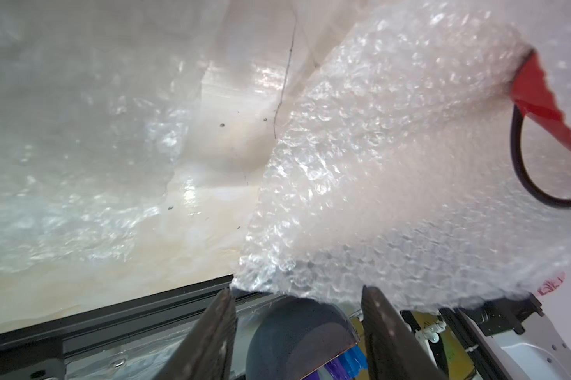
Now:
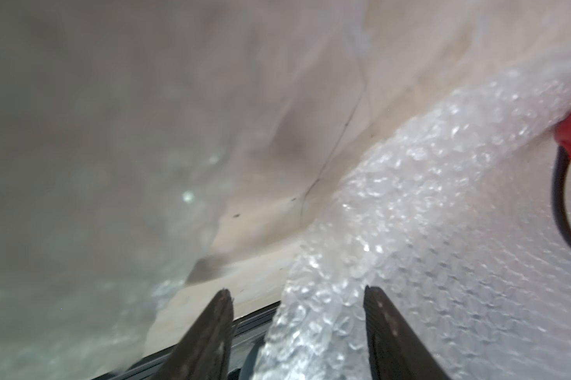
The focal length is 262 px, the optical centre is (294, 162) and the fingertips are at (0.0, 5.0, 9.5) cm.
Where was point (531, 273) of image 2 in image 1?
[490, 211]
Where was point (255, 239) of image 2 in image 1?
[241, 158]
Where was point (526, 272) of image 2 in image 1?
[485, 210]
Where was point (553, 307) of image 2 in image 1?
[505, 234]
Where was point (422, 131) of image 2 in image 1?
[350, 64]
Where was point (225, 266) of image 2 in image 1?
[217, 188]
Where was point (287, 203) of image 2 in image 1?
[261, 122]
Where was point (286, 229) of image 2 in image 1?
[265, 153]
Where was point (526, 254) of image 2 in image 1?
[487, 198]
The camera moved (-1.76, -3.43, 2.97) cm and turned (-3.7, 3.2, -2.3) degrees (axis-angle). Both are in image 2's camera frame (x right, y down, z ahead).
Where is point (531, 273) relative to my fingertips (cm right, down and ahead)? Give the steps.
Match in image 1: (490, 211)
Lens distortion: small
Without the rotation = (490, 211) rotated by (3.7, -3.2, 2.3) degrees = (465, 199)
Disparity in y = 199 - 273 = -74 px
Pixels from centre = 199 - 162 = 37 px
Depth = (focal length · move down - pixels from centre · move ahead) / disparity = (262 · (-3.43) - 37 · 2.97) / (-74) = (-898.66 - 109.89) / (-74) = -1008.55 / (-74) = 13.6 cm
Right of the camera ≈ 12.4 cm
Down from the camera ≈ 5.4 cm
From the fingertips = (right, down, depth) - fingertips = (12.4, 5.4, 13.6) - (0.0, 5.0, 9.5) = (12.4, 0.4, 4.1) cm
Would the fingertips close on that exact spot? no
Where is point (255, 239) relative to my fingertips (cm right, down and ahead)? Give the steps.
Match in image 1: (241, 158)
Lens distortion: small
Without the rotation = (241, 158) rotated by (3.7, -3.2, 2.3) degrees = (226, 138)
Disparity in y = 138 - 239 = -101 px
Pixels from centre = 138 - 162 = -24 px
Depth = (focal length · move down - pixels from centre · move ahead) / disparity = (262 · (-3.43) - (-24) · 2.97) / (-101) = (-898.66 - (-71.28)) / (-101) = -827.38 / (-101) = 8.2 cm
Right of the camera = (x - centre x) · depth / focal length = (255 - 294) · 8.2 / 262 = -1.2 cm
Down from the camera = (y - centre y) · depth / focal length = (239 - 162) · 8.2 / 262 = 2.4 cm
From the fingertips = (right, down, depth) - fingertips = (-1.2, 2.4, 8.2) - (0.0, 5.0, 9.5) = (-1.2, -2.6, -1.3) cm
Would the fingertips close on that exact spot? no
